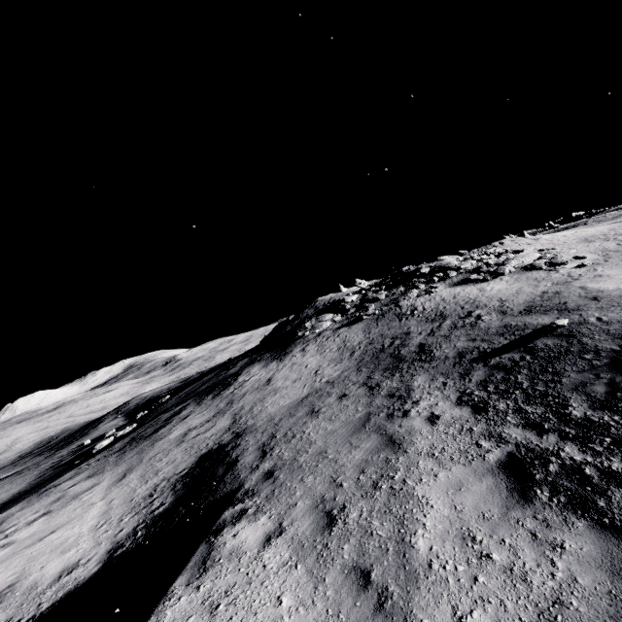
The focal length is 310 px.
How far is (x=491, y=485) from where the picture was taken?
15.4ft

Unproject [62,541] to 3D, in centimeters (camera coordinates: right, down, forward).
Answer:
(-657, 611, 823)

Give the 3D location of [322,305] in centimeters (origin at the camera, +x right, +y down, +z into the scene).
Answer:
(112, -54, 3116)

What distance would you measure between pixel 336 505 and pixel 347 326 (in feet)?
49.6

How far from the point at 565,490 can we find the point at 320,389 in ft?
29.5

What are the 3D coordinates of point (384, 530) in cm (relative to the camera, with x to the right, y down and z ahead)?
(107, 320, 454)

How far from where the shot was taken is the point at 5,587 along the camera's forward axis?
7.08 meters

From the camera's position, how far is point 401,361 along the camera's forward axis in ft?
39.4

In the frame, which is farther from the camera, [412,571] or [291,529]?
[291,529]

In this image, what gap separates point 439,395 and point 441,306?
9.58 metres

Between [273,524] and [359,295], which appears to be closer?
[273,524]

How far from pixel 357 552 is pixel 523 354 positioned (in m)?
7.36

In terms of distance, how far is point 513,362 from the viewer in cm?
866

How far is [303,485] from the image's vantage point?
658 centimetres

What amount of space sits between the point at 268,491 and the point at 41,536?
7.11m

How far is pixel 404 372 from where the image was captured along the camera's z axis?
1094 cm

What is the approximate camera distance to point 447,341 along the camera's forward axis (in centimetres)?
1203

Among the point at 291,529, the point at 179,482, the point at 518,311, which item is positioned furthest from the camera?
the point at 518,311

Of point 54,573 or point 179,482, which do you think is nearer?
point 54,573

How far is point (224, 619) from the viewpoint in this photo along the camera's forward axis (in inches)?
152

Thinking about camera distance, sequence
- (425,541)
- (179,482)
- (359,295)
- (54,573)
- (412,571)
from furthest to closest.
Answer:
(359,295)
(179,482)
(54,573)
(425,541)
(412,571)

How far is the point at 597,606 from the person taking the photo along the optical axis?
9.37ft

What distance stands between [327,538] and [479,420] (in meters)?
3.92
